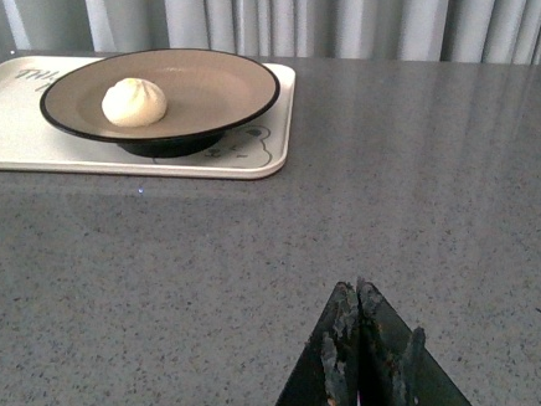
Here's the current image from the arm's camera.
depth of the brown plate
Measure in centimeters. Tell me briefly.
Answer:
From the viewpoint of this photo, the brown plate is 53.6 cm away.
